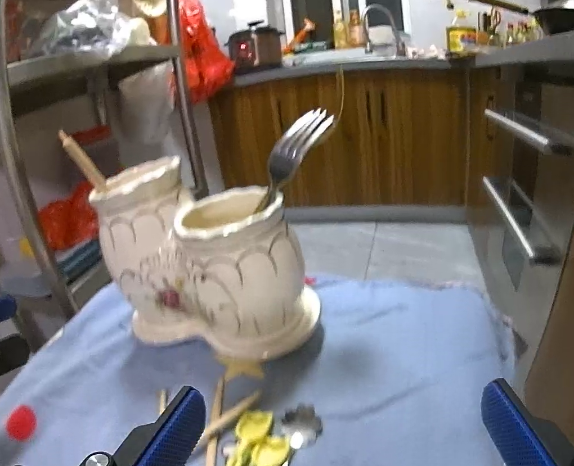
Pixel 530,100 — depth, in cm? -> 55.8 cm
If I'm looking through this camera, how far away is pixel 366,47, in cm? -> 175.2 cm
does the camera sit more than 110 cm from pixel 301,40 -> Yes
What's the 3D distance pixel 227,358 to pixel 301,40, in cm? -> 214.2 cm
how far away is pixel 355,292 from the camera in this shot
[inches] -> 12.3 in
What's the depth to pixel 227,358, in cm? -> 27.0 cm
